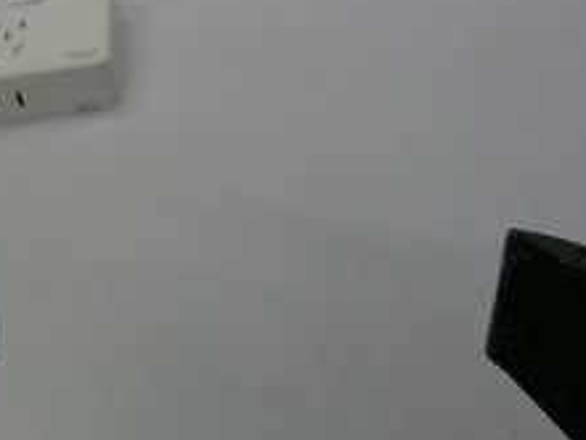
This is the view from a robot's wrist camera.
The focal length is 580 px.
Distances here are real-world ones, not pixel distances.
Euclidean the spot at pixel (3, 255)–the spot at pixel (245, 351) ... 94 mm
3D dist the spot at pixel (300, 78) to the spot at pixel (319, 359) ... 141 mm
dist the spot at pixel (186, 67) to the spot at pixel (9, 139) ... 90 mm
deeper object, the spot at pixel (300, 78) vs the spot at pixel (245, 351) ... The spot at pixel (300, 78)
